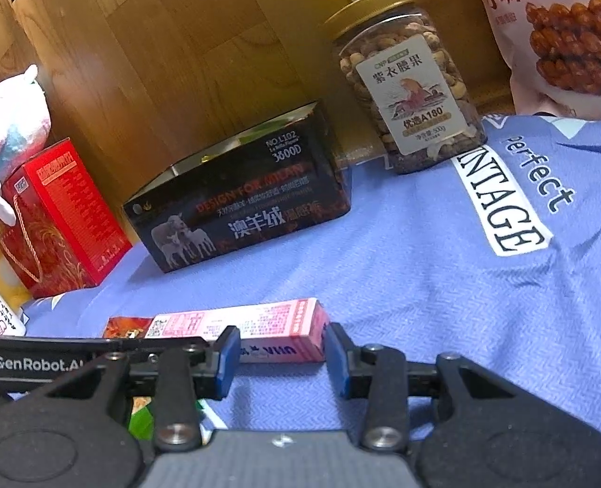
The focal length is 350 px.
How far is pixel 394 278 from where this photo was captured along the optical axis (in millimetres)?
182

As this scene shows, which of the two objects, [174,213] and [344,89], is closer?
[174,213]

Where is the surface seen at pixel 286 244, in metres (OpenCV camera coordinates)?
(-0.012, 0.000, 0.282)

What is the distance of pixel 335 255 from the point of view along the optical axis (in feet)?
0.769

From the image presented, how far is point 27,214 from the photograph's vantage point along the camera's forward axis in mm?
372

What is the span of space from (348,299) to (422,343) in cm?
5.8

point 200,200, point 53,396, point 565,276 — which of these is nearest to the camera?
point 53,396

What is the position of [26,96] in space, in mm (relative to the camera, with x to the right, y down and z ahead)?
(-374, -209, 341)

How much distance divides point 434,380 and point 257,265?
199 mm

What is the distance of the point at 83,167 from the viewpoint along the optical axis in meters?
0.433

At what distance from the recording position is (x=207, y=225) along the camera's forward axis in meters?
0.307

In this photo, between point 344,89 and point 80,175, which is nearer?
point 344,89

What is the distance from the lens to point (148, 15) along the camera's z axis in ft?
1.069

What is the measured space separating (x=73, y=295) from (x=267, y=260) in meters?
0.314

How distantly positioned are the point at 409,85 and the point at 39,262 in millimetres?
531

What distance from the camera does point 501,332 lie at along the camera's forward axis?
0.393 ft

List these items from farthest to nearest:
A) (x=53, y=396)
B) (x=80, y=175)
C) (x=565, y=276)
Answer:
(x=80, y=175) → (x=565, y=276) → (x=53, y=396)

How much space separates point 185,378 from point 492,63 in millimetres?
392

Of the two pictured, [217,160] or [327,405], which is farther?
[217,160]

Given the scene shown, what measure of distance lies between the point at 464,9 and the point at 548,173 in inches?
8.60

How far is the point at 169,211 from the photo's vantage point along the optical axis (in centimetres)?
30.5

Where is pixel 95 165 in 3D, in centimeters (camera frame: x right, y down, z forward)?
(-31.4, -12.4, 46.5)

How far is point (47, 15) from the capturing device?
0.326 metres
